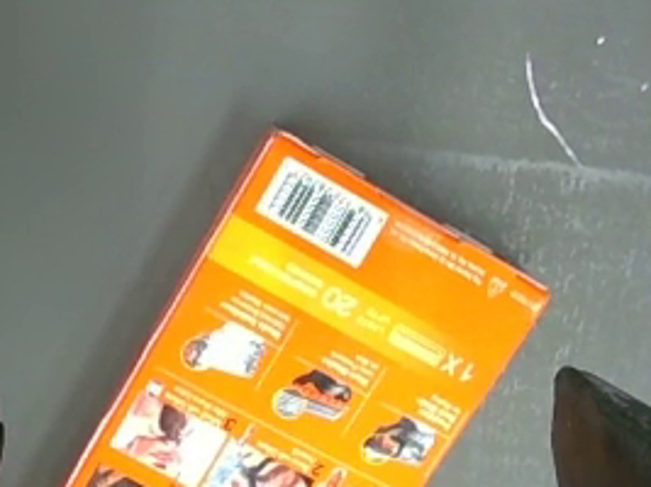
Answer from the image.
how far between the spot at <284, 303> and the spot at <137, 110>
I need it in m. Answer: 0.074 m
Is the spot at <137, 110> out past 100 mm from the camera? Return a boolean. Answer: true
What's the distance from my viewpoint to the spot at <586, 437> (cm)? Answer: 13.3 cm
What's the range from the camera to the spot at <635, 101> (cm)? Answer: 30.9 cm
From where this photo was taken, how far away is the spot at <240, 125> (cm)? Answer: 29.5 cm
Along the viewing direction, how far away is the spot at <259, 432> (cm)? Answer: 29.2 cm
